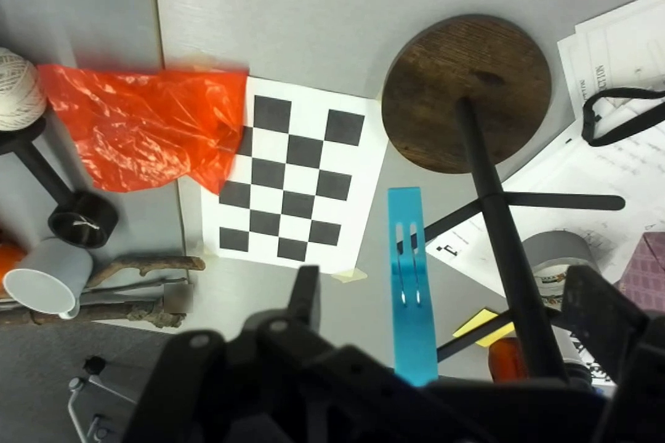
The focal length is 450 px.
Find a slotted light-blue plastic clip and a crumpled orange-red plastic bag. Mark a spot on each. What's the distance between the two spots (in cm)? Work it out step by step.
Slotted light-blue plastic clip: at (414, 331), depth ≈ 24.5 cm
Crumpled orange-red plastic bag: at (148, 130), depth ≈ 49.3 cm
Difference across the image ≈ 30.2 cm
Depth difference = 49.3 - 24.5 = 24.8 cm
Distance = √(difference across the image² + depth difference²) = √(30.2² + 24.8²) = 39.1 cm
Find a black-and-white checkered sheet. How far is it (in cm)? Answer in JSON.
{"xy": [298, 178], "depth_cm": 55.1}
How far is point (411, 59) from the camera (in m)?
0.43
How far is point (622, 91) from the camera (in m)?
0.44
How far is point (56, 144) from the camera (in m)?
0.53
